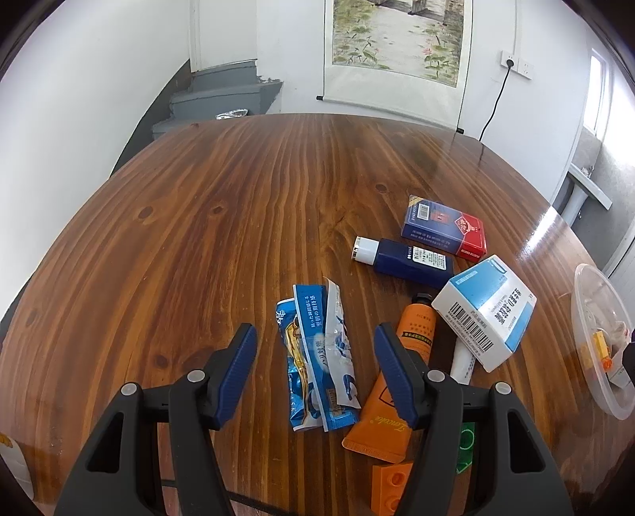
Which direction, left or right, would you tug the white-and-blue box at pixel <486, 303> to get it nearer the middle of the image?
a: right
b: left
Answer: b: left
Making a collage where they overlap and the real depth order is kept, which of the orange tube or the white cap at pixel <364, 249> goes behind?
a: the orange tube
b: the white cap
Answer: b: the white cap
Scanning upward from the bottom edge of the image, which of the white cap at pixel <364, 249> or the orange tube do you hit last?
a: the orange tube
b: the white cap
Answer: b: the white cap
